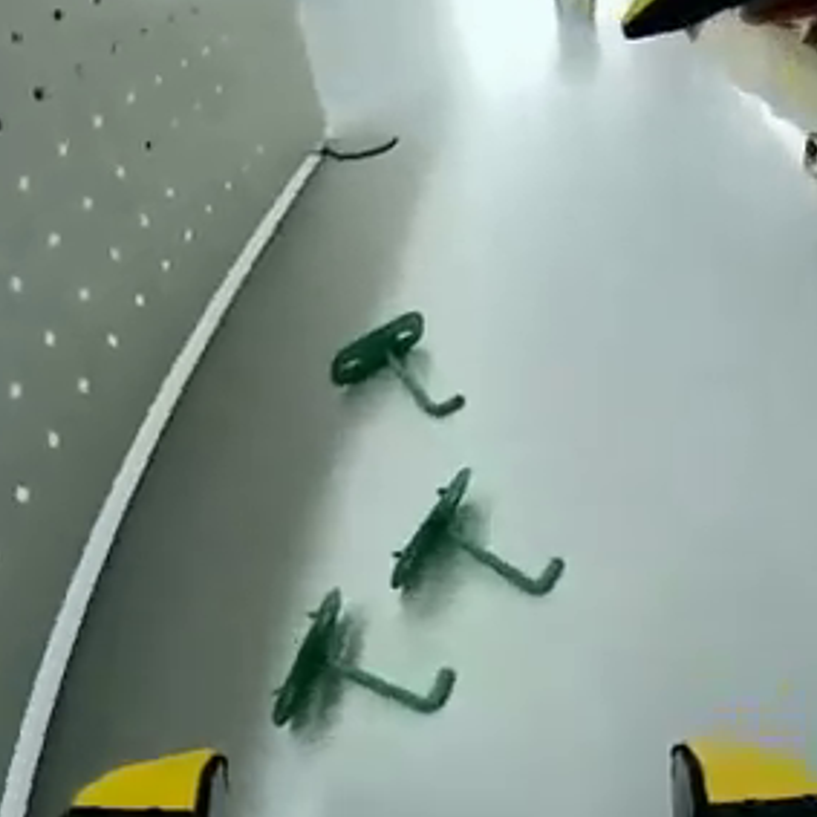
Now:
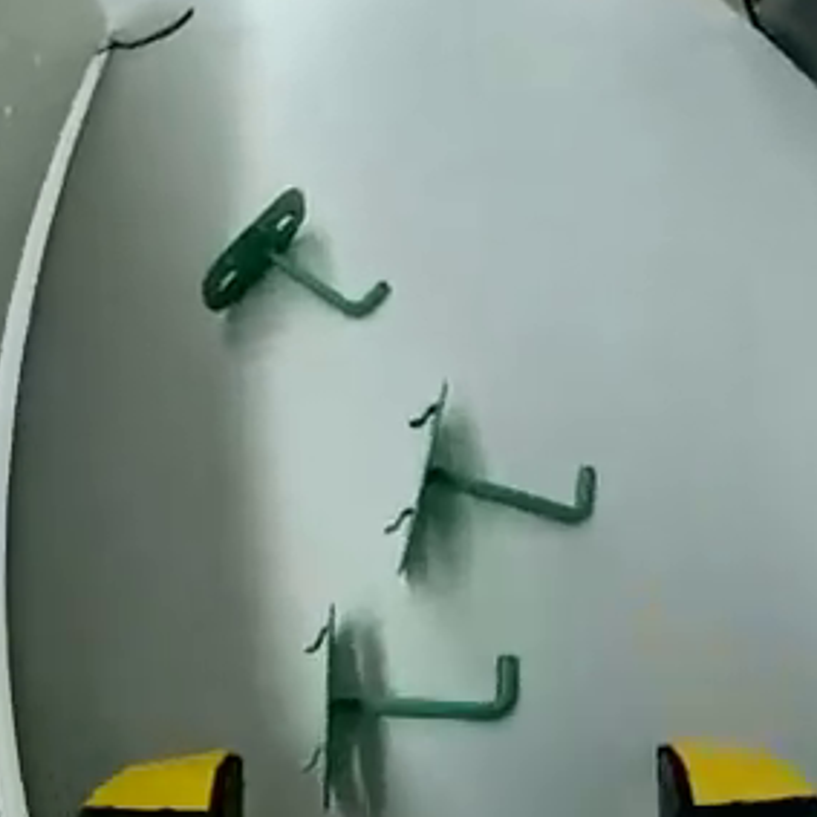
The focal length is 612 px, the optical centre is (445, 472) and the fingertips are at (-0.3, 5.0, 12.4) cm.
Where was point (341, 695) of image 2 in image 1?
[322, 655]
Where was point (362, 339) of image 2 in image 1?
[433, 430]
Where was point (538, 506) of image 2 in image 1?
[511, 574]
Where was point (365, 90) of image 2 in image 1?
[507, 244]
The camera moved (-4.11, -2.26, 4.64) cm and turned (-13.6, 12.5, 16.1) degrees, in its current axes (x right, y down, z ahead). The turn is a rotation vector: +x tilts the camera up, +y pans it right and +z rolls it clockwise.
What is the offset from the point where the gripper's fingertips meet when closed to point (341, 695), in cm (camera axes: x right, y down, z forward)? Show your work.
In image 1: (322, 655)
Lens distortion: small
With the camera's turn undone = (322, 655) rotated by (13.6, -12.5, -16.1) degrees = (223, 558)
Shift in y = 558 − 695 = -137 px
Pixels from centre = 558 − 472 = 86 px
Depth = (focal length × move down − pixels from centre × move ahead) / shift = (612 × (-2.26) − 86 × 4.64) / (-137) = (-1383.12 − 399.04) / (-137) = -1782.16 / (-137) = 13.0 cm
Right of the camera ≈ -2.3 cm
Down from the camera ≈ 5.0 cm
From the fingertips = (right, down, depth) − fingertips = (-2.3, 5.0, 13.0) − (-0.3, 5.0, 12.4) = (-2.0, 0.0, 0.6) cm
Is that point where the fingertips would close? maybe
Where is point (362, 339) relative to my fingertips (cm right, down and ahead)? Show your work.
In image 1: (433, 430)
Lens distortion: small
With the camera's turn undone = (433, 430) rotated by (13.6, -12.5, -16.1) degrees = (260, 302)
Shift in x = 260 − 362 = -102 px
Pixels from centre = 260 − 445 = -185 px
Depth = (focal length × move right − pixels from centre × move ahead) / shift = (612 × (-4.11) − (-185) × 4.64) / (-102) = (-2515.32 − (-858.4)) / (-102) = -1656.92 / (-102) = 16.2 cm
Right of the camera = (x − centre x) × depth / focal length = (362 − 445) × 16.2 / 612 = -2.2 cm
Down from the camera = (y − centre y) × depth / focal length = (339 − 472) × 16.2 / 612 = -3.5 cm
From the fingertips = (right, down, depth) − fingertips = (-2.2, -3.5, 16.2) − (-0.3, 5.0, 12.4) = (-1.9, -8.5, 3.8) cm
Is that point where the fingertips would close? no
